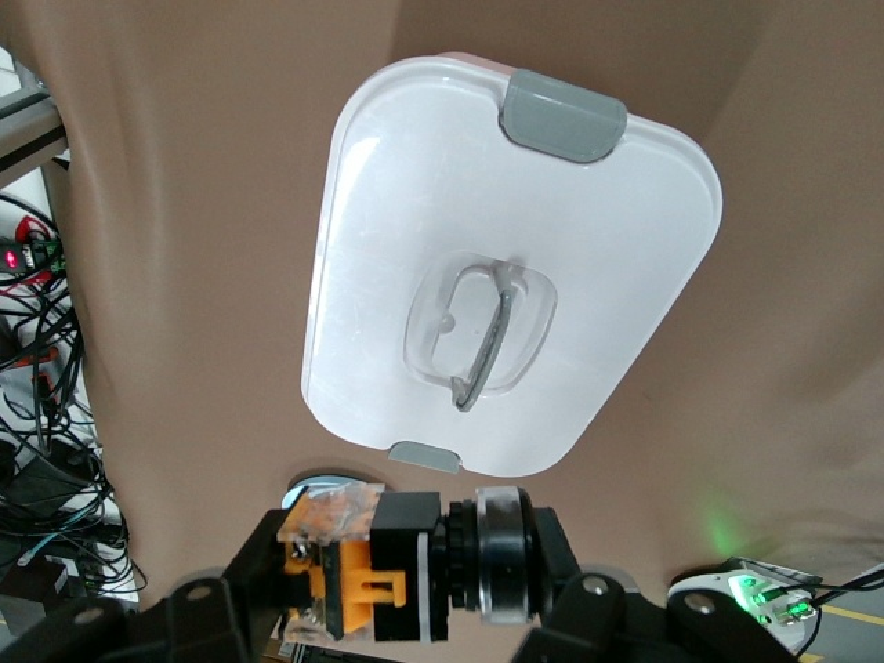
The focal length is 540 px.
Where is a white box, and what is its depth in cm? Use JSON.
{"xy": [388, 276], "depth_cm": 35.6}
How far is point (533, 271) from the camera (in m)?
0.345
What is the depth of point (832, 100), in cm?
40.7
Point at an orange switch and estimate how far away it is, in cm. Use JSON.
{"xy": [362, 569], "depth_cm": 13.3}
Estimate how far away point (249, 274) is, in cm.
55.9
